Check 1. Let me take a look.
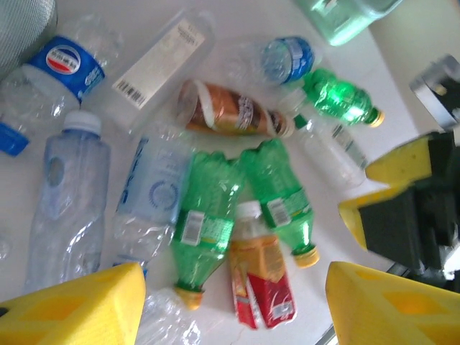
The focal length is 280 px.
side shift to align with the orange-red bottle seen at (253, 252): right: 2.1 centimeters
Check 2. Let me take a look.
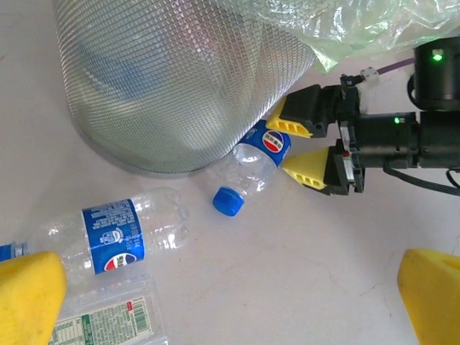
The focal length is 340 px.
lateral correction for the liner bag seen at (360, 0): right
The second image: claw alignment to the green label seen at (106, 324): left: 8.6 centimeters, then down: 14.4 centimeters
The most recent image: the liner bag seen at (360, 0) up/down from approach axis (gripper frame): up: 6.4 centimeters
